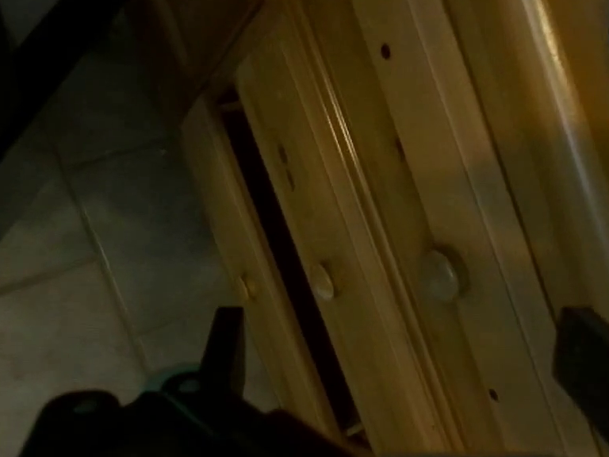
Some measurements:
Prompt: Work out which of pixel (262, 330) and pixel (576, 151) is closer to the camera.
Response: pixel (576, 151)

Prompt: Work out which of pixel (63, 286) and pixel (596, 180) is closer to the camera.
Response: pixel (596, 180)

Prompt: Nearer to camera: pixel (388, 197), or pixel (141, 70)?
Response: pixel (388, 197)

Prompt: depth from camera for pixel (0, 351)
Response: 96.0 centimetres

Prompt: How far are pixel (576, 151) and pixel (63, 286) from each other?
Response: 91.3 centimetres

